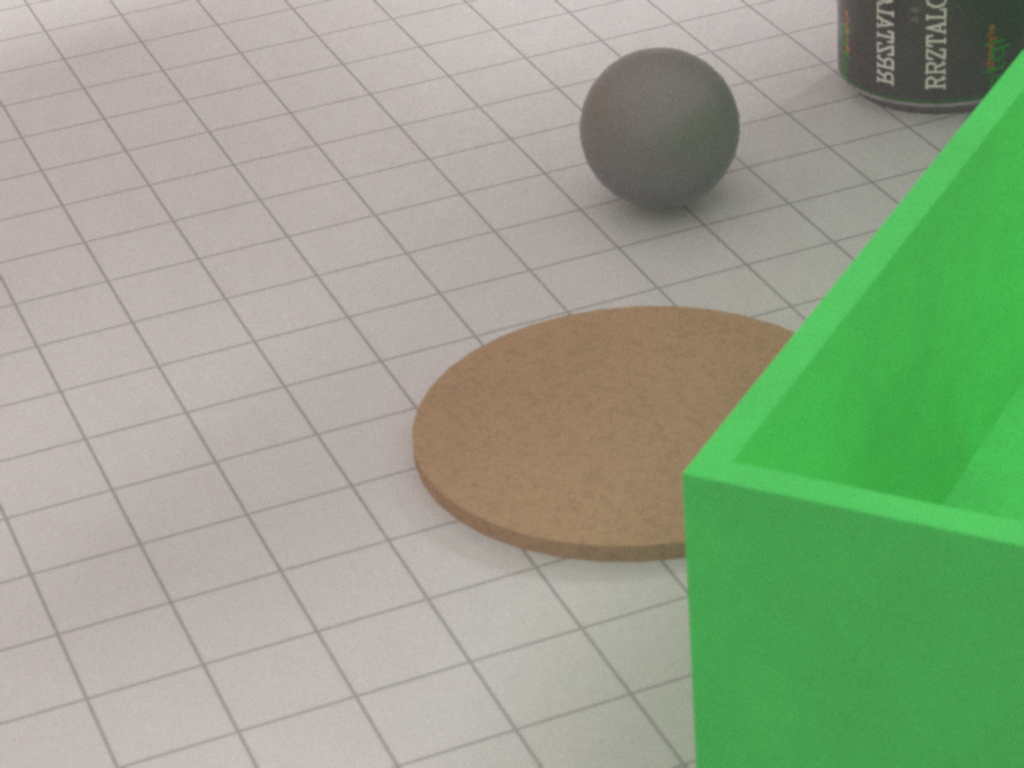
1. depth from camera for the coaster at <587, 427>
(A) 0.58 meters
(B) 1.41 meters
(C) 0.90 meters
A
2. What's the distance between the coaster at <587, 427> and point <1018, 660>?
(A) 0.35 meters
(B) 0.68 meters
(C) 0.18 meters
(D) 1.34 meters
C
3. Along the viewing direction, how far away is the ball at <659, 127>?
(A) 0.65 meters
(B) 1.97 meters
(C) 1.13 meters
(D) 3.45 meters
A
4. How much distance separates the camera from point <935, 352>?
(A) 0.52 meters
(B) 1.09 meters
A
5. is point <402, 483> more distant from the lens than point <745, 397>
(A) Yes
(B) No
A
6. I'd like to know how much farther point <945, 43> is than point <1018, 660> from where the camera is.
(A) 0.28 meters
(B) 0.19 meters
A
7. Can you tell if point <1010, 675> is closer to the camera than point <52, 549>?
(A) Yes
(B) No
A
